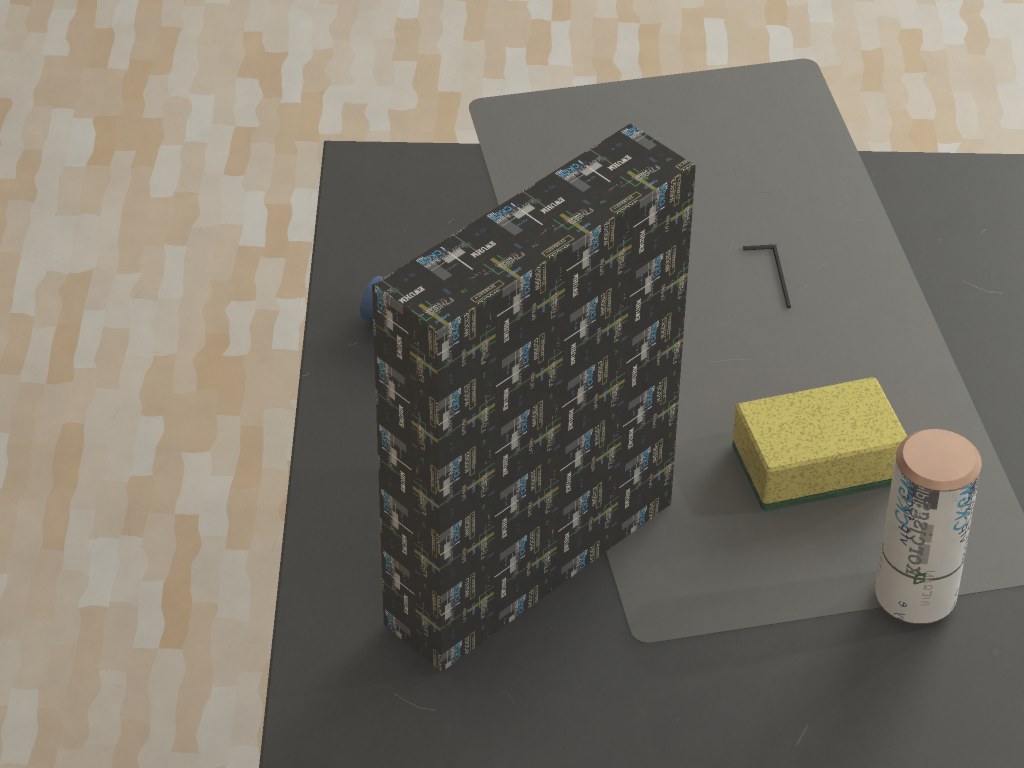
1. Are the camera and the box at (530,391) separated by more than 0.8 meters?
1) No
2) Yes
2
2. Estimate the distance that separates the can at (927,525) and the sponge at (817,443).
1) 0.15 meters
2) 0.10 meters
1
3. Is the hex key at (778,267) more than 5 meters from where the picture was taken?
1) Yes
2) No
2
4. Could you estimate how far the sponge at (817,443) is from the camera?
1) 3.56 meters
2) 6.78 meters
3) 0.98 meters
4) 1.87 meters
4
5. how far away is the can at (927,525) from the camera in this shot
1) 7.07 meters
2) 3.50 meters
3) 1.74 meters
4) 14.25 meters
3
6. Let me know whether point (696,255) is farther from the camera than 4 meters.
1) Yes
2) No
2
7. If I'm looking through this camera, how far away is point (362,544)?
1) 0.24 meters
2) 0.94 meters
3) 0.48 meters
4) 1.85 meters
4
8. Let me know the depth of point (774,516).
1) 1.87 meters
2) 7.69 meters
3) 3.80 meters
1
